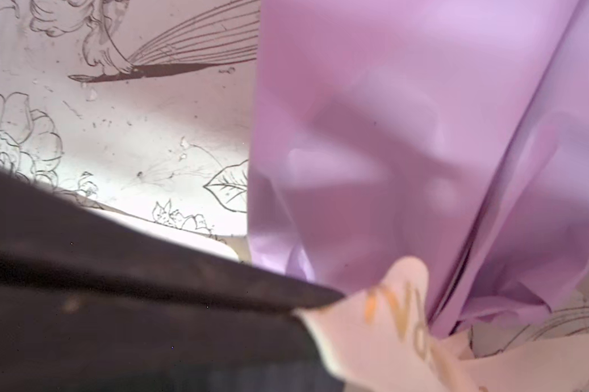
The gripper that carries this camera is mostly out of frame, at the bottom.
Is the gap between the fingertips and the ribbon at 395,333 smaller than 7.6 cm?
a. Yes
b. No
a. Yes

